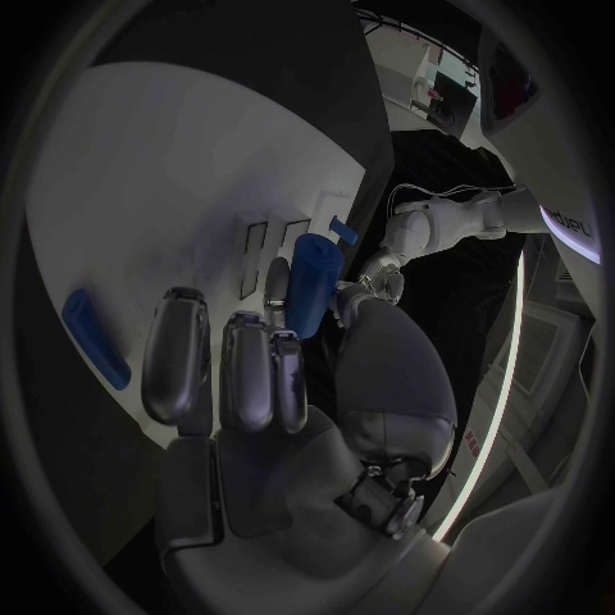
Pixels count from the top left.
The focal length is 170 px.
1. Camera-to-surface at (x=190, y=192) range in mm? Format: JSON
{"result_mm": 67}
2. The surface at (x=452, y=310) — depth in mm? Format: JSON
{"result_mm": 794}
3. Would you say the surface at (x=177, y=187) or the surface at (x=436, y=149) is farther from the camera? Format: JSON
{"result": "surface at (x=436, y=149)"}
